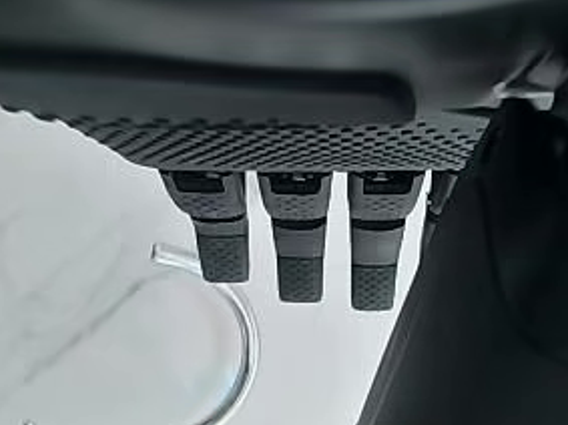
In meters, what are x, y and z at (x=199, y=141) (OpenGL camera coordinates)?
(-0.014, 0.011, -0.106)

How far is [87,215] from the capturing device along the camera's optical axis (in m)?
0.658

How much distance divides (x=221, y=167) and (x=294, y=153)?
20 mm

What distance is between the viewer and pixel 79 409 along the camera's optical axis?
0.636 metres

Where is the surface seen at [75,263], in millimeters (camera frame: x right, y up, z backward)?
(-212, -55, -649)

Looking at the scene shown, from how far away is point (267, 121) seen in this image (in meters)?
0.075

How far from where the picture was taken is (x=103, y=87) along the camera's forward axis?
2.59 inches

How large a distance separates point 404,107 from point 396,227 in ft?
0.335

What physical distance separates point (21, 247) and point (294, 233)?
53.2 cm

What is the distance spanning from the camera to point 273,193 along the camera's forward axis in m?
0.155

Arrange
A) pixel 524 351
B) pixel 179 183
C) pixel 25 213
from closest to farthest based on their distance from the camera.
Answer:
pixel 524 351 → pixel 179 183 → pixel 25 213

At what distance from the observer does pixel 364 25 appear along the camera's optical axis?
2.07 inches

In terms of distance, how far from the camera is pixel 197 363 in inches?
26.48

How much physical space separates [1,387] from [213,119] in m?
0.634

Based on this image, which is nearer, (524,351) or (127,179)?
(524,351)

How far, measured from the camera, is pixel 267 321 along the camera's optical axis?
0.699m

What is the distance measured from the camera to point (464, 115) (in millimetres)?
85

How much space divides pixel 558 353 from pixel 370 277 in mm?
144

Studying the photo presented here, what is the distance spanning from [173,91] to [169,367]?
0.635 metres

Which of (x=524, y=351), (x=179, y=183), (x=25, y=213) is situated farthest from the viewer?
(x=25, y=213)

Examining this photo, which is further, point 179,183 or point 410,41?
point 179,183

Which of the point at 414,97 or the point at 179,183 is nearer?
the point at 414,97

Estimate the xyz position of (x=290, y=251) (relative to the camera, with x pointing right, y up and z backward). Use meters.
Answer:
(0.002, -0.012, -0.185)
